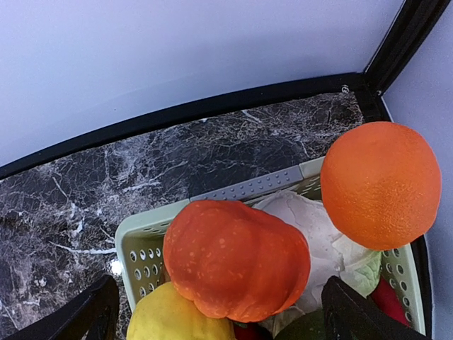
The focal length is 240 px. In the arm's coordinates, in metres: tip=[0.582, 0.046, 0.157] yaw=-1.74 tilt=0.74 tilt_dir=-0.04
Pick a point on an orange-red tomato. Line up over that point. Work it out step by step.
Orange-red tomato: pixel (237, 259)
Going straight down, the gripper lands at: (221, 292)
Offset right in the image ~ 0.007 m
Offset up in the image ~ 0.014 m
Image right, in the arm's axes = (cos(yaw), sin(yaw)) = (cos(-1.74), sin(-1.74)) = (-0.168, -0.986)
Image up, in the arm's axes = (-sin(yaw), cos(yaw)) = (0.986, -0.168)
Move = offset right * image right + offset up * image up = 0.007 * (-0.168, -0.986) + 0.014 * (0.986, -0.168) = (0.013, -0.009) m
Goal = tip + move = (0.582, 0.046) + (0.013, -0.009) = (0.595, 0.037) m
Distance to move = sqrt(0.013**2 + (-0.009)**2) = 0.016 m
Lined up before moving (within 0.02 m)? 0.016 < 0.02, so yes
